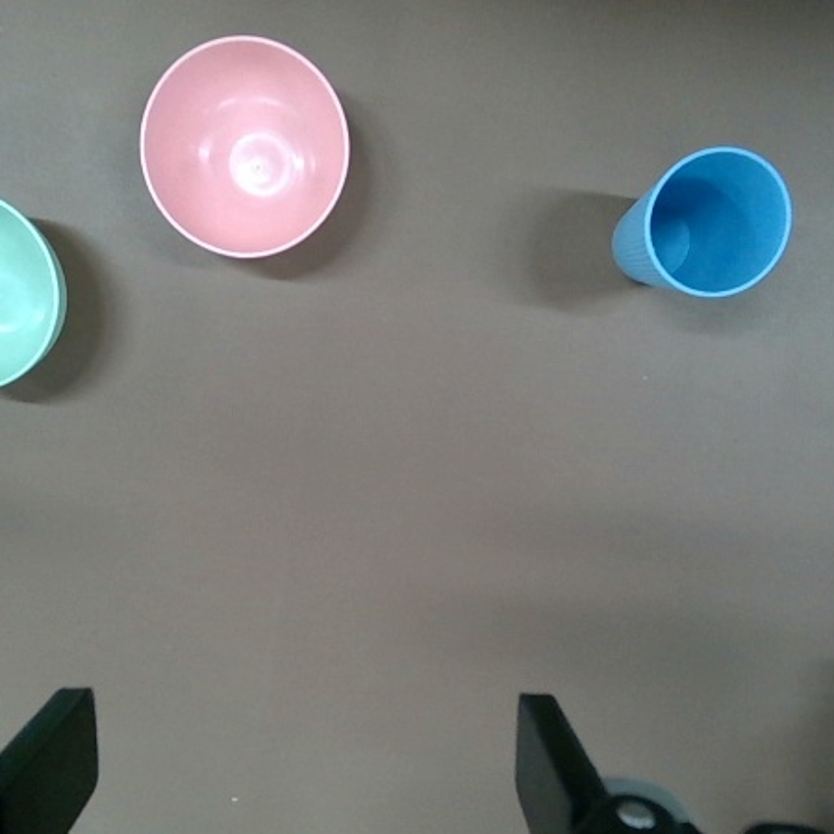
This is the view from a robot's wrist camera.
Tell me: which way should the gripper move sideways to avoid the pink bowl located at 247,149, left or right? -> right
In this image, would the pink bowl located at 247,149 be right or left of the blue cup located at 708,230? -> left
